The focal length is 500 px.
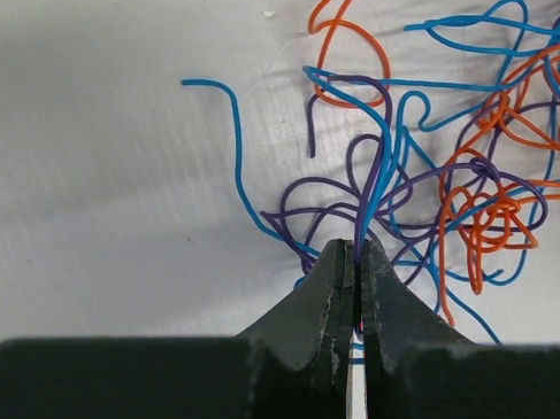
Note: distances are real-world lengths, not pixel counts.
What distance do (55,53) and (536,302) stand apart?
0.706ft

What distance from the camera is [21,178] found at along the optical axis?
17.8 centimetres

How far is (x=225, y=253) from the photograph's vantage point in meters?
0.19

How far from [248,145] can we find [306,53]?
0.04m

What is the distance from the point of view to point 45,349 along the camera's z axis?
0.04m

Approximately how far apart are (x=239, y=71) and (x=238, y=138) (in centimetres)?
2.4

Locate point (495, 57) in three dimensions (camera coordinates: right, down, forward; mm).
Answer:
(89, -63, 194)

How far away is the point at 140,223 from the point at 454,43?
5.45 inches

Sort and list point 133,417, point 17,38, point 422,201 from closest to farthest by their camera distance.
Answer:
point 133,417
point 17,38
point 422,201

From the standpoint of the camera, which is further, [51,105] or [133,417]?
[51,105]

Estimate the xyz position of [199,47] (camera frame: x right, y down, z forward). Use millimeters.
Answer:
(-28, -57, 179)

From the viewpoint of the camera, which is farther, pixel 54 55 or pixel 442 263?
pixel 442 263

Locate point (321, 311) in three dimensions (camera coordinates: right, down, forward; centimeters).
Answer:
(0.7, 1.8, 9.1)

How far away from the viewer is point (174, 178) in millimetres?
185

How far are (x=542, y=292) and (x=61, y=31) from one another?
0.22 metres

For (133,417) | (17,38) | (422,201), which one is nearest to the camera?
(133,417)

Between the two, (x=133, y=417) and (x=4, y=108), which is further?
(x=4, y=108)

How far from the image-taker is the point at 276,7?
180 millimetres

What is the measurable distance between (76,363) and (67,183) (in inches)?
6.14

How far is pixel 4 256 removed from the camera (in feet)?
0.59

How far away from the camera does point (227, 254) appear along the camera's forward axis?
0.628ft

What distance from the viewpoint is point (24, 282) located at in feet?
0.60

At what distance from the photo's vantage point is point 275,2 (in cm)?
18.0
